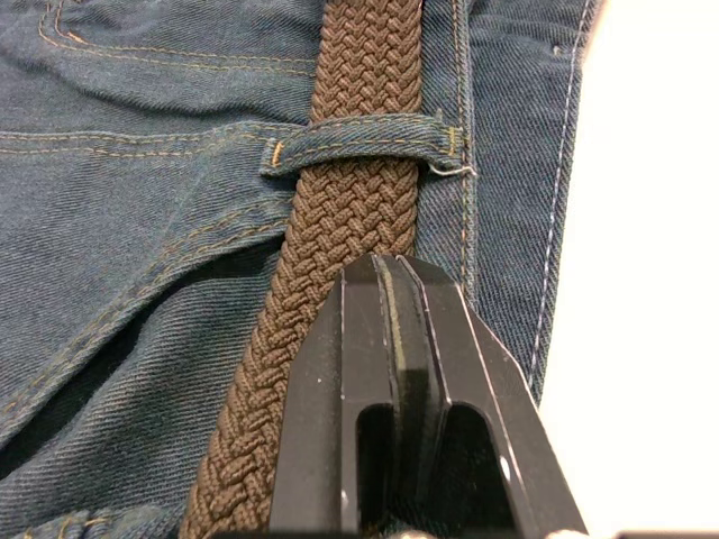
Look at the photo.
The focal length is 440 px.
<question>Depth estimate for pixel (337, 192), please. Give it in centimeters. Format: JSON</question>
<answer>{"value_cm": 10.1}</answer>
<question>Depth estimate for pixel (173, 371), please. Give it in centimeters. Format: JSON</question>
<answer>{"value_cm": 9.6}</answer>
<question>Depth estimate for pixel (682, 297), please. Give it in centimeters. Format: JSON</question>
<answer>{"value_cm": 9.8}</answer>
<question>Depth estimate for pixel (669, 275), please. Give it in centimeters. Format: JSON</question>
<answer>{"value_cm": 10.0}</answer>
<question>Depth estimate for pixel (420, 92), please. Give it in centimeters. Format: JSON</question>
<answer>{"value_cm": 11.1}</answer>
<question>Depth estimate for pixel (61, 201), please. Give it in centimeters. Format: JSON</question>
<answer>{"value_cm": 12.8}</answer>
